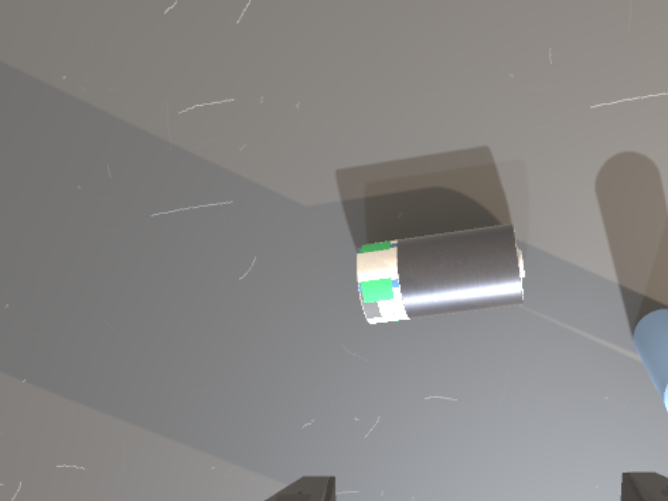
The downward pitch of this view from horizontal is 70°.
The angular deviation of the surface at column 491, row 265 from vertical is 70°.
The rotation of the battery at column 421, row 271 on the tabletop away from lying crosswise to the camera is 12°.
